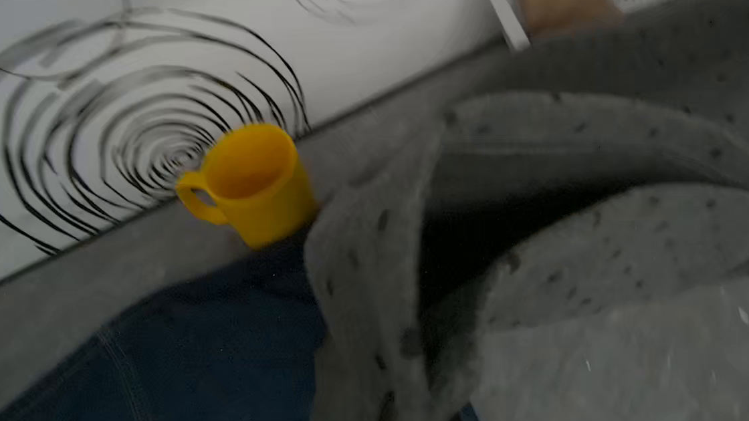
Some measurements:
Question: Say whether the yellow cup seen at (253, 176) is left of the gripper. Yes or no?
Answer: Yes.

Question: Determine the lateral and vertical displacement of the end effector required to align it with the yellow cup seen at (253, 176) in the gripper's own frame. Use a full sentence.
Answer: The in-plane displacement from the gripper axis to the yellow cup seen at (253, 176) amounts to 15.4 cm left and 12.4 cm down.

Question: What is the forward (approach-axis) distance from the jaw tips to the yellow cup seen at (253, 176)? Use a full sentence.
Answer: Along where the gripper points, the separation between its tips and the yellow cup seen at (253, 176) is 30.8 cm.

